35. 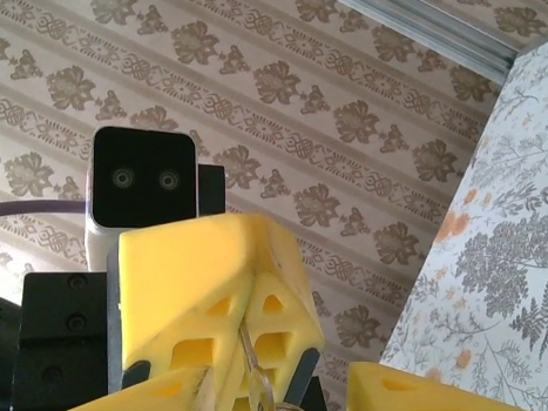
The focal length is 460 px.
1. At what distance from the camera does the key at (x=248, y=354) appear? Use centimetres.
10.5 centimeters
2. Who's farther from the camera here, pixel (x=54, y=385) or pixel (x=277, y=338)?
pixel (x=54, y=385)
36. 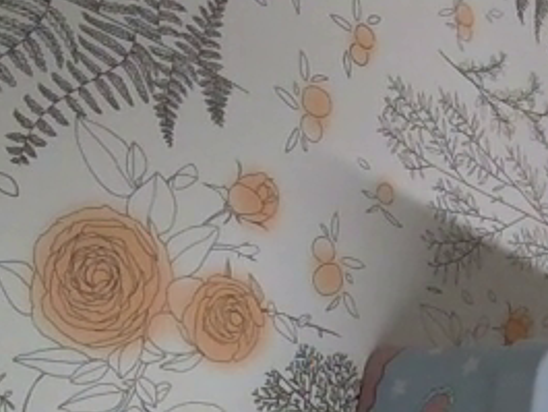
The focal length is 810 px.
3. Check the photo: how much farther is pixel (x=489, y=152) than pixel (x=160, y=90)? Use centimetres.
8.7 centimeters
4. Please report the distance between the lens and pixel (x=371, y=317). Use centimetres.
28.3 centimeters
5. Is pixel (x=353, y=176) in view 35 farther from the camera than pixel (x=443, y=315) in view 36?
yes
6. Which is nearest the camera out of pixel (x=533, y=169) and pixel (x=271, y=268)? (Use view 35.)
pixel (x=271, y=268)
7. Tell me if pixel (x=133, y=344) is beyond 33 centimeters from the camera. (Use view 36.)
no
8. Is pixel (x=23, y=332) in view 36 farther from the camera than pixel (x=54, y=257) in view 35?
no
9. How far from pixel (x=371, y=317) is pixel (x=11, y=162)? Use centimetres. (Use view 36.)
13.1 centimeters
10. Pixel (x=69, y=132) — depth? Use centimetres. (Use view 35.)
67.3 centimeters
